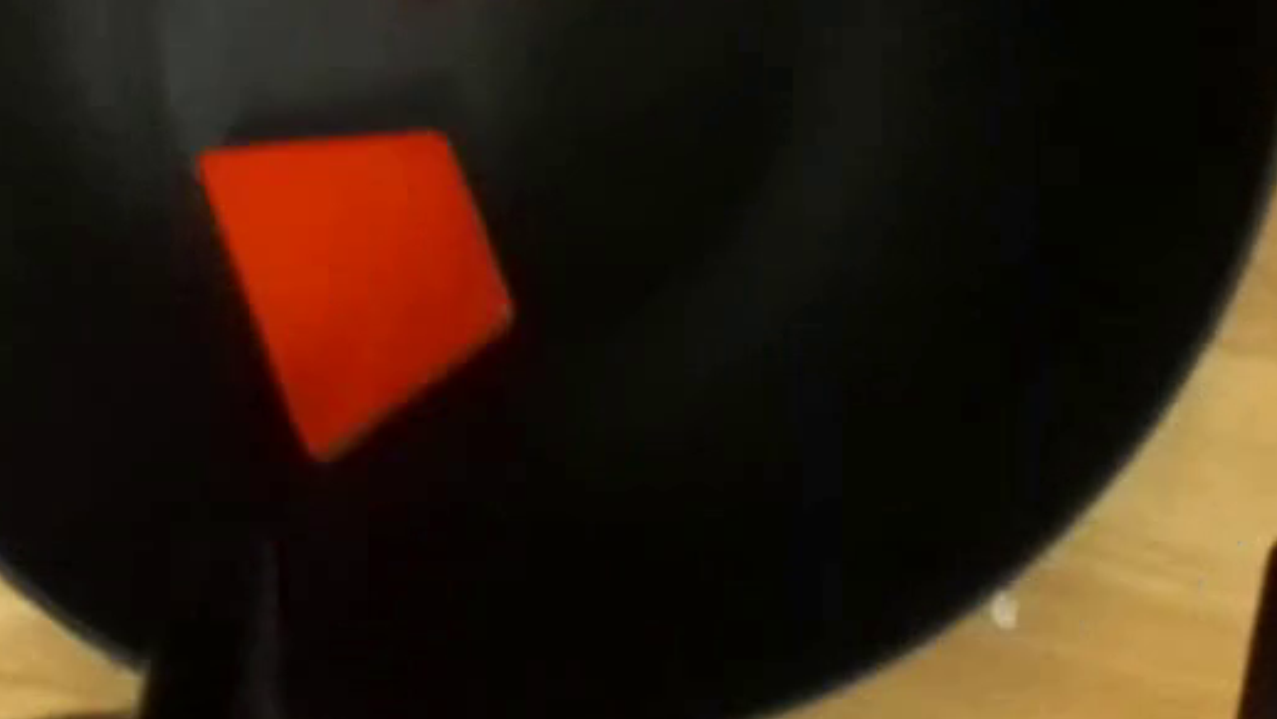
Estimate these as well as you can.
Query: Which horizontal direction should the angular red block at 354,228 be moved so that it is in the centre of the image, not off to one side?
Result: Right.
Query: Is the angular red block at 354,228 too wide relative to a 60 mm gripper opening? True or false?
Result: False.
